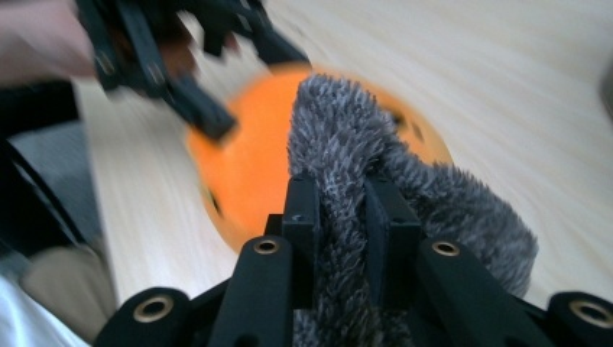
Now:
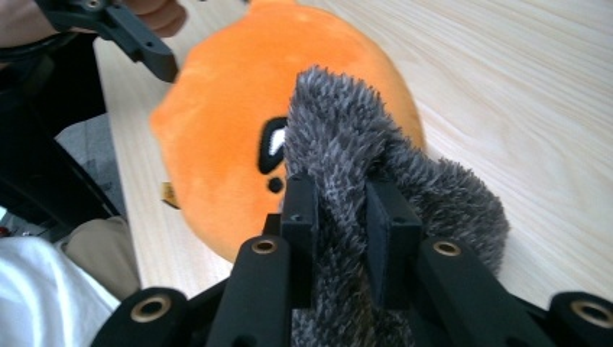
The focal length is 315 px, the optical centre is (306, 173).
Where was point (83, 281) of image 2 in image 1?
[43, 319]
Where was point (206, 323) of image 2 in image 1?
on the gripper
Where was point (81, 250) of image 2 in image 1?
[42, 285]
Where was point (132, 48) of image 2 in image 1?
moved
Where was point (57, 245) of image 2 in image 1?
[12, 279]
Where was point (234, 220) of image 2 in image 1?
hidden
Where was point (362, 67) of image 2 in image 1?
hidden
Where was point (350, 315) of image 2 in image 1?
moved
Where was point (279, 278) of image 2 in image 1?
on the gripper
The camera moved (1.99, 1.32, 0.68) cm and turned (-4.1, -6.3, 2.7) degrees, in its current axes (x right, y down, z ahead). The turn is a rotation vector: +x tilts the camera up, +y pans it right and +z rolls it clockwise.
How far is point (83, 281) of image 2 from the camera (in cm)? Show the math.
Match in image 1: (43, 319)
Lens distortion: small
With the camera's turn undone = (43, 319) rotated by (4.1, 6.3, -2.7) degrees = (109, 293)
Parallax in x = 109 - 83 = 26 px
Pixels from centre = 109 - 306 = -197 px
Depth = (focal length * move right - pixels from centre * move ahead) / parallax = (315 * 1.99 - (-197) * 0.68) / 26 = (626.85 - (-133.96)) / 26 = 760.81 / 26 = 29.3 cm
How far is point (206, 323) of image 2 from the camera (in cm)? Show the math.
Match in image 1: it moves with the camera, so can't triangulate
Depth by eye ~ 6.1 cm
